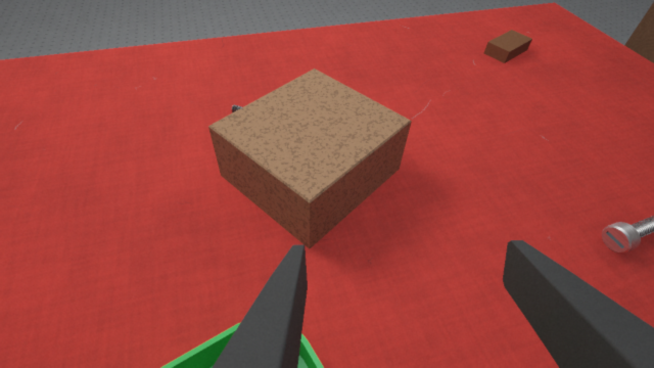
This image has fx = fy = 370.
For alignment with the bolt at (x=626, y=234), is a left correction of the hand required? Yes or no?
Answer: no
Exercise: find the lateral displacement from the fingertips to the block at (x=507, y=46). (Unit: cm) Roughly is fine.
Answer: 13 cm right
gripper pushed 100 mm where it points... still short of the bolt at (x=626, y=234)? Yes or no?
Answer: no
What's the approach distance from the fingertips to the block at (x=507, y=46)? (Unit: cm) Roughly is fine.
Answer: roughly 25 cm
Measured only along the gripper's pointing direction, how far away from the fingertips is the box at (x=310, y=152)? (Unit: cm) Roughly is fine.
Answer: roughly 8 cm
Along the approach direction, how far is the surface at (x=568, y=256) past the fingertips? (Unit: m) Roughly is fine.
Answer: roughly 0.07 m
